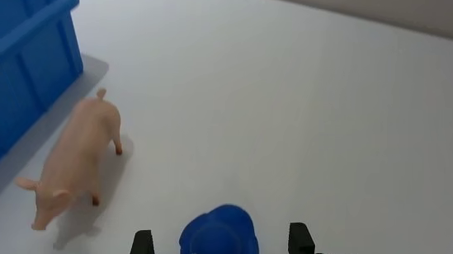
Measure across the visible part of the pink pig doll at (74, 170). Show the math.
True size ≈ 8.6 cm
Edge pixels: (32, 224), (119, 114)
Size in pixels = √((119 - 32)² + (224 - 114)²) = 140 px
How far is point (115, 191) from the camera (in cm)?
22.4
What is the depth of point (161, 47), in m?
0.334
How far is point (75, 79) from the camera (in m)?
0.289
